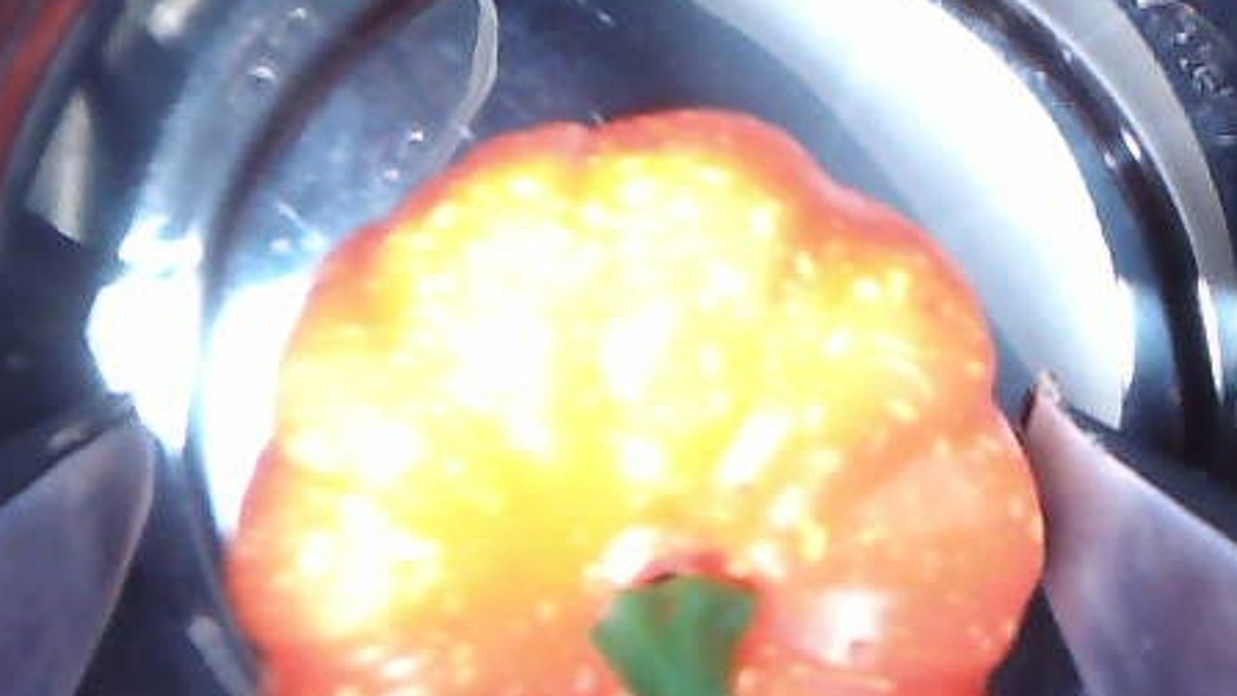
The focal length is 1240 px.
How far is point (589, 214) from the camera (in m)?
0.102
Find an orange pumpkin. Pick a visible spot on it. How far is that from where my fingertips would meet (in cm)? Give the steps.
Where the fingertips would meet: pixel (587, 421), depth ≈ 13.4 cm
Orange pumpkin: pixel (622, 354), depth ≈ 9.9 cm
Ahead = object depth − fingertip depth = 9.9 − 13.4 = -3.5 cm
Right of the fingertips ≈ 0.3 cm
Down from the fingertips ≈ -1.2 cm
Total distance = √(ahead² + right² + down²) = √((-3.5)² + 0.3² + (-1.2)²) = 3.7 cm
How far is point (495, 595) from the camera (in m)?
0.099
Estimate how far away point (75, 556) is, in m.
0.099
